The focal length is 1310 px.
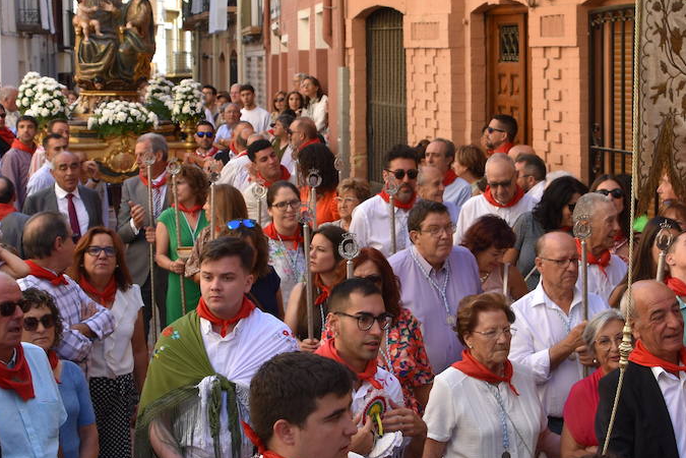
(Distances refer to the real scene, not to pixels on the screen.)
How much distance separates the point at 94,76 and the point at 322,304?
1101cm

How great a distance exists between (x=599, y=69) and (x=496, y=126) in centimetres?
178

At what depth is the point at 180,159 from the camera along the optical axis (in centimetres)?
1199

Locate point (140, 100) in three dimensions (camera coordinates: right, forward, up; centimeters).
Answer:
(-256, 1677, 164)

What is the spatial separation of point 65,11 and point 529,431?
41126 millimetres

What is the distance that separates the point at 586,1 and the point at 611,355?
7064 mm

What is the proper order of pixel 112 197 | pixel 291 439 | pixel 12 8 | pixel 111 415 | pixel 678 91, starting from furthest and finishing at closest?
pixel 12 8
pixel 112 197
pixel 111 415
pixel 678 91
pixel 291 439

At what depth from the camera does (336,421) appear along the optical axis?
3310 mm

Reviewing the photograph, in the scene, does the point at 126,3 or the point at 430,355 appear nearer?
the point at 430,355

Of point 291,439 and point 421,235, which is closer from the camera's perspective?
point 291,439

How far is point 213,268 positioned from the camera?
5.24 metres

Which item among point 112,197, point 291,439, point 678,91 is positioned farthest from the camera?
point 112,197

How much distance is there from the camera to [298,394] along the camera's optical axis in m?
3.28

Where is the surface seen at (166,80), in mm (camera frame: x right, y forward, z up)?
(-2232, 16678, 1875)

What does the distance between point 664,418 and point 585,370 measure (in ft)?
3.84

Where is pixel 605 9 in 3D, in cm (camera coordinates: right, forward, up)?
(238, 1170, 199)

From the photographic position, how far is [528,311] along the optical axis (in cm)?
601

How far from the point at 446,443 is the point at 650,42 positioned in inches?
67.5

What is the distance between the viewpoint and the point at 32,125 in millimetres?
12921

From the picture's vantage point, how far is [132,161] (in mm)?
13701

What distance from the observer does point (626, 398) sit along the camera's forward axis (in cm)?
468

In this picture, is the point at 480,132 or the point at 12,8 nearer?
the point at 480,132

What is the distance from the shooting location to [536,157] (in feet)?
30.5
